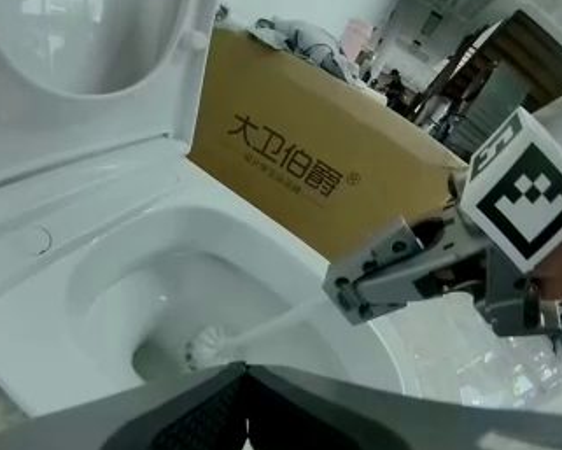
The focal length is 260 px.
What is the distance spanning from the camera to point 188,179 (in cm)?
36.7

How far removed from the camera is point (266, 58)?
623mm

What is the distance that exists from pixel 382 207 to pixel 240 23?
62.9 cm

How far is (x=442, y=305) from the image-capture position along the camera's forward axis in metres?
1.540

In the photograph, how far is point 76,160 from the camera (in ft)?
0.754

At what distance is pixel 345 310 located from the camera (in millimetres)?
265

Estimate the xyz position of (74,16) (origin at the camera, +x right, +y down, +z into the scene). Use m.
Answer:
(-0.199, -0.218, 0.178)

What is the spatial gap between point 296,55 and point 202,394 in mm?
733

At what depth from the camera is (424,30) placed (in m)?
3.754

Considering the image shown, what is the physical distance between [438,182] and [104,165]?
27.11 inches

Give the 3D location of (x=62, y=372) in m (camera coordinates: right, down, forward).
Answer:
(-0.147, 0.103, 0.129)

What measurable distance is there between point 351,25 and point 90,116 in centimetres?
103.0

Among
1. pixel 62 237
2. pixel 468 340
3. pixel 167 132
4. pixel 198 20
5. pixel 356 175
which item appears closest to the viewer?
pixel 62 237

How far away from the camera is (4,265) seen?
13.9cm

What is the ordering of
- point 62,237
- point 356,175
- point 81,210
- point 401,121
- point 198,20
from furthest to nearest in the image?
point 356,175 > point 401,121 > point 198,20 > point 81,210 > point 62,237

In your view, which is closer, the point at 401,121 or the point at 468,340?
the point at 401,121

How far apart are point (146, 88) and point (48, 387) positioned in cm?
32.2

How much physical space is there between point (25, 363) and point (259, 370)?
0.167m

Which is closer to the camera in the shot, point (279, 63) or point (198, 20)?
point (198, 20)

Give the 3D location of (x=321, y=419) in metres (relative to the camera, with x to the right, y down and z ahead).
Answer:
(0.013, 0.053, 0.063)

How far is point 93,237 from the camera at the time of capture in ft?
0.734

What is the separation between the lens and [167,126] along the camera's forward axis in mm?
361
